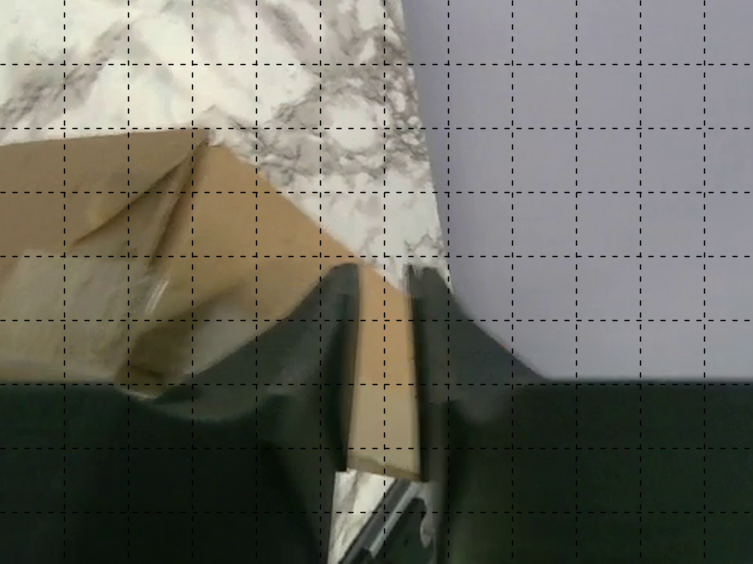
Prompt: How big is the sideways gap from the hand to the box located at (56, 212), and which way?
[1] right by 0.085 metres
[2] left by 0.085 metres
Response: 2

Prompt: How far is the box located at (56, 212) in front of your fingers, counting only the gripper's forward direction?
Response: 0.015 metres

